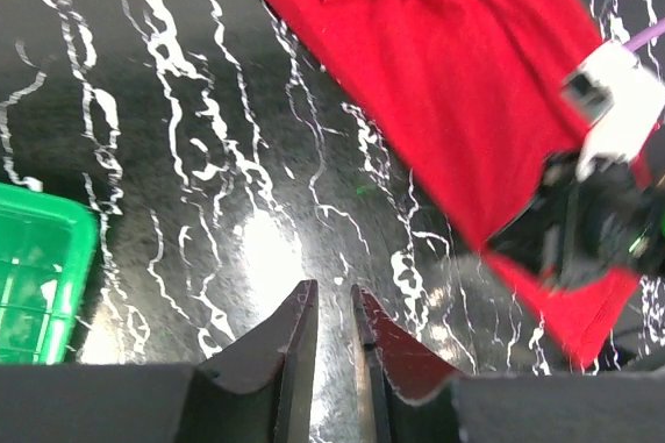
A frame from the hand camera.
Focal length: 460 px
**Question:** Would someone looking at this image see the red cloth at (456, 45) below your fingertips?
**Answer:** No.

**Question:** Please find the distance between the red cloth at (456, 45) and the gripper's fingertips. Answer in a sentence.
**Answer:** Measured at the fingertips, my distance to the red cloth is 32 centimeters.

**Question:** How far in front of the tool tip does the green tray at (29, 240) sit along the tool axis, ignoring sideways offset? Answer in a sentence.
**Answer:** The fingertips would come level with the green tray after a forward move of 10 centimeters.

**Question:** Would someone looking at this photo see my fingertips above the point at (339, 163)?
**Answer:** No.

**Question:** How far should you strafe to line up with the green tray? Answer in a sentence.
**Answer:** Measured left/right from the fingertips, the green tray sits 20 centimeters to the left.

